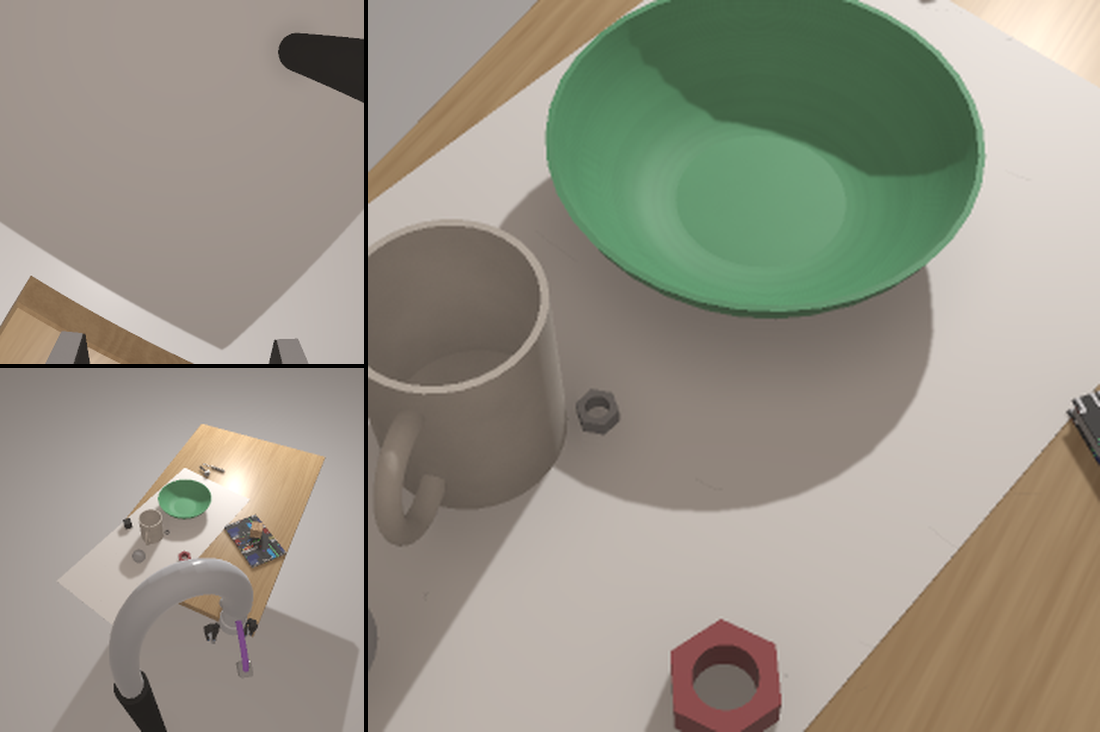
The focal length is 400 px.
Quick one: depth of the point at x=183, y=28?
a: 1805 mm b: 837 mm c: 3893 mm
b

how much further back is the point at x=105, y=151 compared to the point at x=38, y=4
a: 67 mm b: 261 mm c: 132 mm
c

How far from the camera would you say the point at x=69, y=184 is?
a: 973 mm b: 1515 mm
a

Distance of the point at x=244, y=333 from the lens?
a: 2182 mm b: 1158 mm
b

